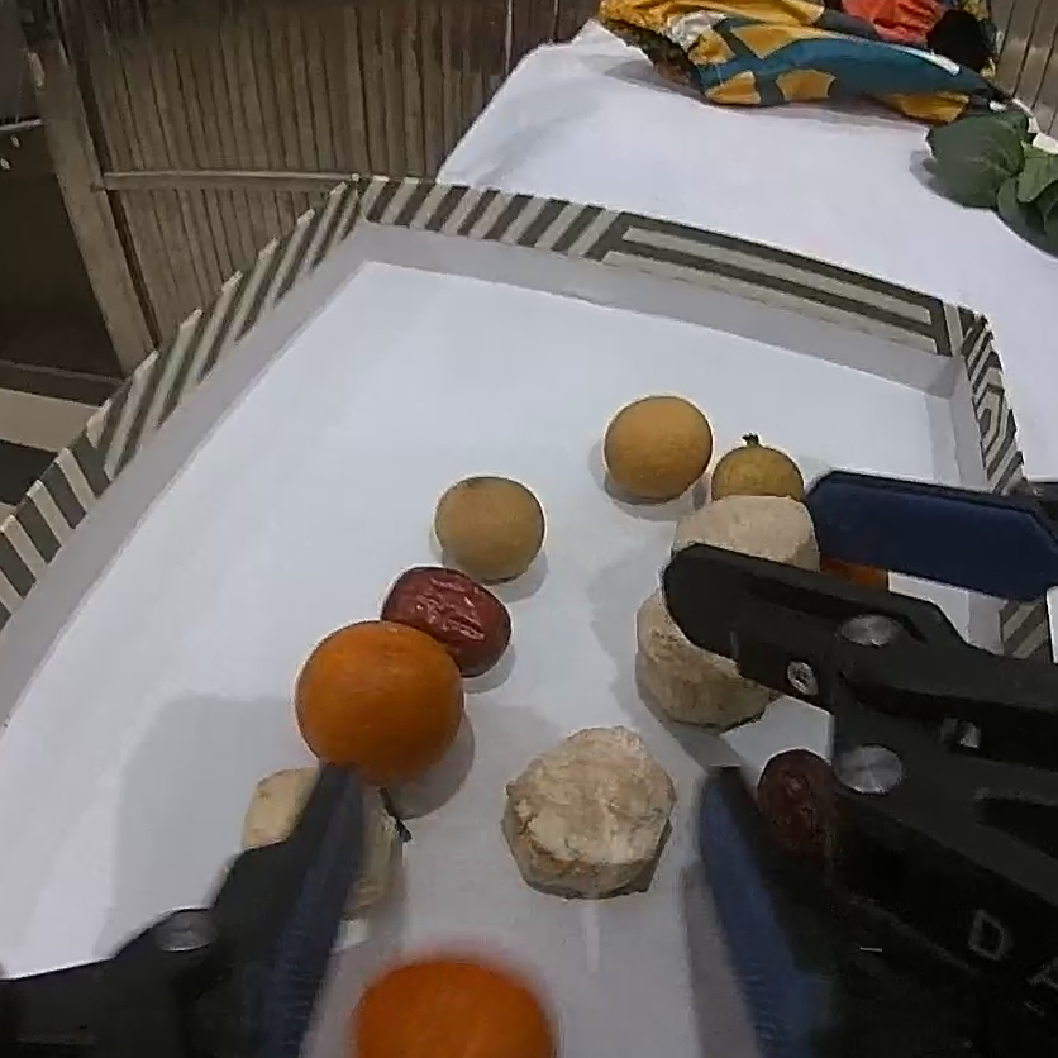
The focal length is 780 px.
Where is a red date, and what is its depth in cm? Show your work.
Position in the image: (443, 604)
Endpoints: (399, 578), (504, 652)
Size in the image = sqrt((504 - 399)**2 + (652 - 578)**2) = 128 px
Physical size ~ 2.7 cm
Distance from the camera = focal length * physical size / size in the image = 780 * 2.7 / 128 = 16.5 cm
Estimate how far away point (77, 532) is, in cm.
16.8
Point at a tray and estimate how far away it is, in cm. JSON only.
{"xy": [91, 701], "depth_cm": 16.0}
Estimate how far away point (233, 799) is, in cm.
15.0
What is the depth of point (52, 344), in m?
1.266
